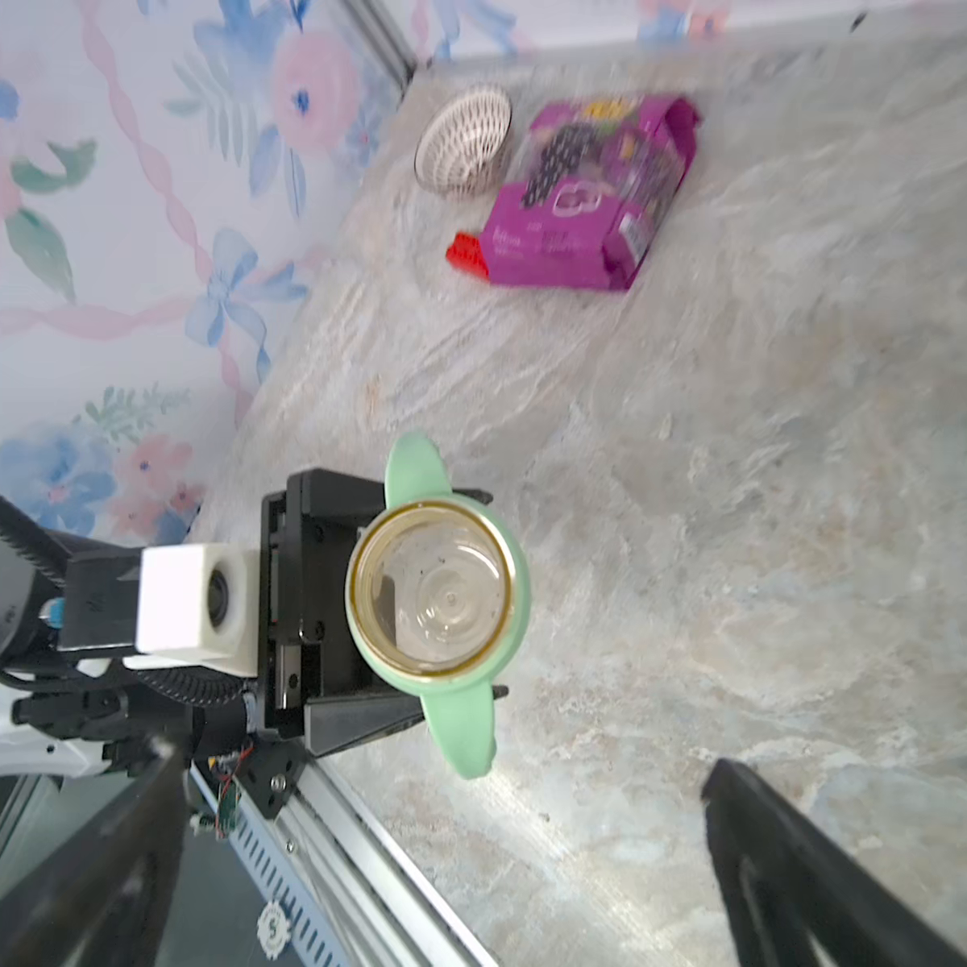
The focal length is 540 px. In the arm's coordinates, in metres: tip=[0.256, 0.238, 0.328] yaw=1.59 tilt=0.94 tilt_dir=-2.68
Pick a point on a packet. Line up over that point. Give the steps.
Packet: pixel (591, 191)
Spot straight below the gripper: (711, 728)
Error right in the image: about -0.026 m
Error up in the image: about 0.374 m
Image right, in the arm's axes = (cos(yaw), sin(yaw)) = (cos(1.59), sin(1.59)) = (-0.019, 1.000)
Image up, in the arm's axes = (-sin(yaw), cos(yaw)) = (-1.000, -0.019)
Move = error right * image right + error up * image up = -0.026 * (-0.019, 1.000) + 0.374 * (-1.000, -0.019) = (-0.374, -0.033) m
Goal = tip + move = (0.256, 0.238) + (-0.374, -0.033) = (-0.118, 0.205) m
Length of the move = sqrt((-0.374)^2 + (-0.033)^2) = 0.375 m
Lined up already (within 0.02 m)? 0.375 >= 0.02, so no
